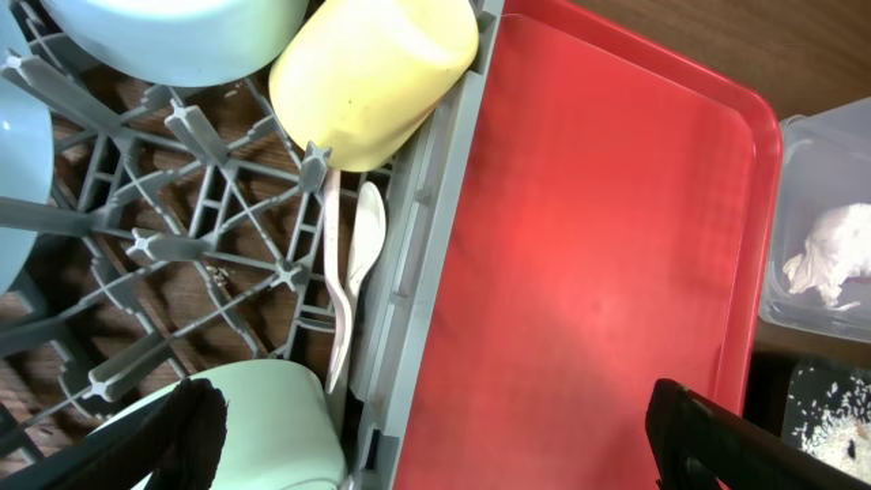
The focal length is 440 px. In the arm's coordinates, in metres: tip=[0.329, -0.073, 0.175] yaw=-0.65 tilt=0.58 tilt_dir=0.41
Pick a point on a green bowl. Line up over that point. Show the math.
Green bowl: at (252, 422)
Spot straight below the gripper: (353, 324)
Error right in the picture ~ -0.043 m
Error up in the picture ~ -0.030 m
Picture right, in the arm's axes = (cos(yaw), sin(yaw)) = (cos(-0.65), sin(-0.65)) = (0.796, -0.605)
Picture up, in the arm's axes = (-sin(yaw), cos(yaw)) = (0.605, 0.796)
Move = error right * picture right + error up * picture up = -0.043 * (0.796, -0.605) + (-0.030) * (0.605, 0.796) = (-0.052, 0.002) m
Target = tip + move = (0.329, -0.073) + (-0.052, 0.002) = (0.277, -0.071) m
Length of the move = sqrt((-0.052)**2 + 0.002**2) = 0.052 m
Lined up before moving (within 0.02 m)? 0.052 >= 0.02, so no
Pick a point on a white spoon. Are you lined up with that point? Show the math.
White spoon: at (362, 252)
Spot straight below the gripper: (353, 324)
Error right in the picture ~ 0.007 m
Error up in the picture ~ 0.037 m
Picture right, in the arm's axes = (cos(yaw), sin(yaw)) = (cos(-0.65), sin(-0.65)) = (0.796, -0.605)
Picture up, in the arm's axes = (-sin(yaw), cos(yaw)) = (0.605, 0.796)
Move = error right * picture right + error up * picture up = 0.007 * (0.796, -0.605) + 0.037 * (0.605, 0.796) = (0.028, 0.025) m
Target = tip + move = (0.329, -0.073) + (0.028, 0.025) = (0.357, -0.048) m
Length of the move = sqrt(0.028**2 + 0.025**2) = 0.038 m
Lined up (within 0.02 m)? 0.038 >= 0.02, so no
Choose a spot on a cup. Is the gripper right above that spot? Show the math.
Cup: at (374, 75)
Spot straight below the gripper: (353, 324)
Error right in the picture ~ 0.000 m
Error up in the picture ~ 0.106 m
Picture right, in the arm's axes = (cos(yaw), sin(yaw)) = (cos(-0.65), sin(-0.65)) = (0.796, -0.605)
Picture up, in the arm's axes = (-sin(yaw), cos(yaw)) = (0.605, 0.796)
Move = error right * picture right + error up * picture up = 0.000 * (0.796, -0.605) + 0.106 * (0.605, 0.796) = (0.064, 0.084) m
Target = tip + move = (0.329, -0.073) + (0.064, 0.084) = (0.393, 0.011) m
Length of the move = sqrt(0.064**2 + 0.084**2) = 0.106 m
Lined up (within 0.02 m)? 0.106 >= 0.02, so no
